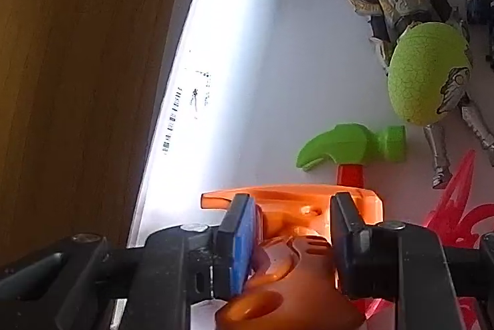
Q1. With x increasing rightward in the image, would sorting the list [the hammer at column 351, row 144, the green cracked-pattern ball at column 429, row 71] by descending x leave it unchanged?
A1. No

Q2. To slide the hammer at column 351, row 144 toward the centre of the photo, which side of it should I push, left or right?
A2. Right

